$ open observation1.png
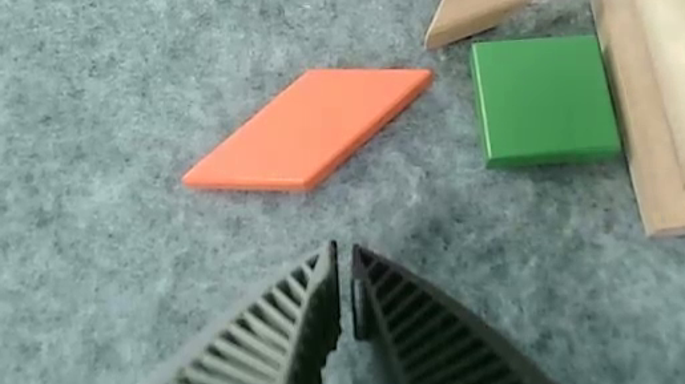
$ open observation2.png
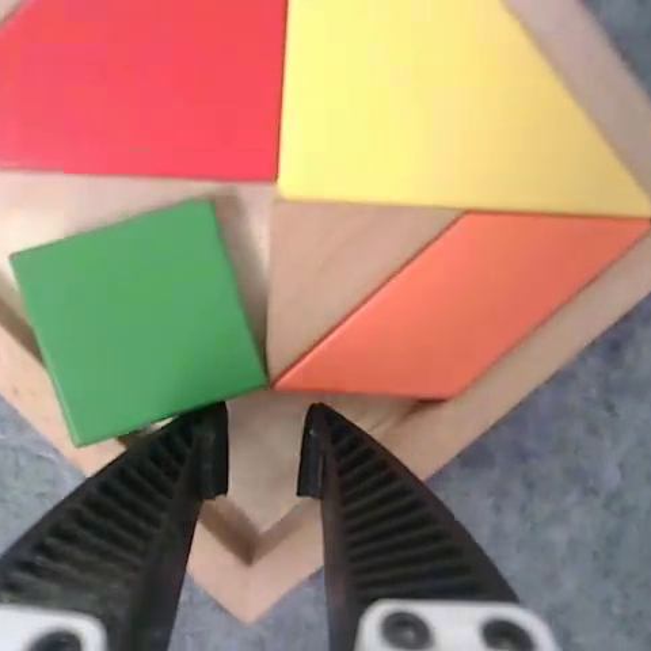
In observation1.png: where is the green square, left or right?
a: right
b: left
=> a
